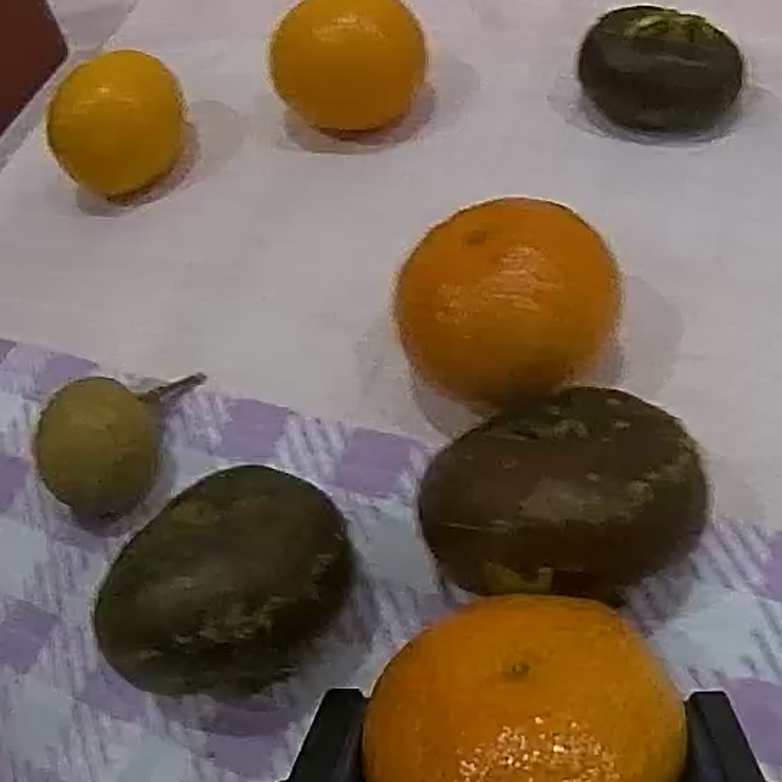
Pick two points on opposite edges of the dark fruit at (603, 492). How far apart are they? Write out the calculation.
Physical size ≈ 4.0 cm
Endpoints: (420, 492), (707, 492)
Size in pixels = 707 - 420 = 287 px
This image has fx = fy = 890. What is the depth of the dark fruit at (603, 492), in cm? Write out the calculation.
Distance = focal length · physical size / size in pixels = 890 · 4.0 / 287 = 12.4 cm
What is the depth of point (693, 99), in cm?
18.1
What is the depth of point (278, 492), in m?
0.121
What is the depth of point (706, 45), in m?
0.179
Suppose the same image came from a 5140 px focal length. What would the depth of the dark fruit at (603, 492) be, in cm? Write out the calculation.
Distance = focal length · physical size / size in pixels = 5140 · 4.0 / 287 = 71.6 cm
